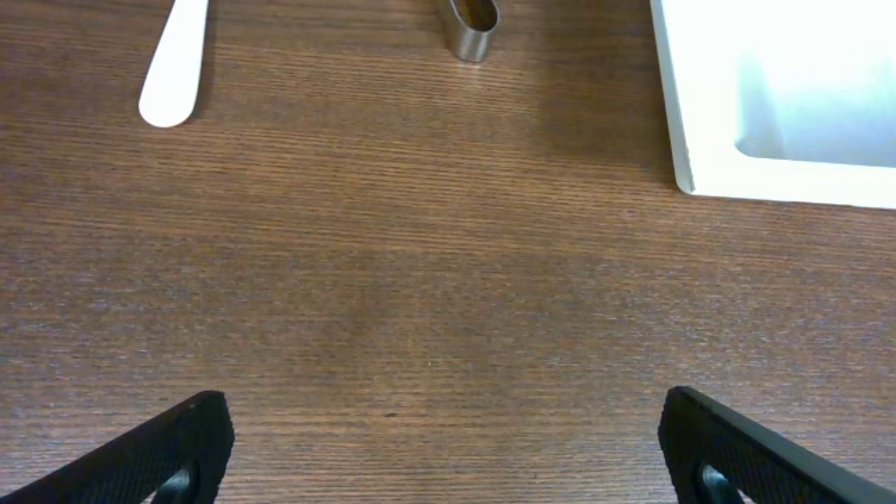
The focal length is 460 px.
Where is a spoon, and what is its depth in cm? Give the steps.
Location: (175, 67)
Edge pixels: (155, 56), (201, 68)
Span in the image = sqrt((201 - 155)**2 + (68 - 56)**2) = 48 px
Real span ~ 2.1 cm
Depth = focal length * real span / span in the image = 460 * 2.1 / 48 = 20.1 cm
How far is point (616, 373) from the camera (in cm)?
17.8
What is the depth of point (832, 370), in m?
0.186
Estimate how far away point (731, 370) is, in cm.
18.2
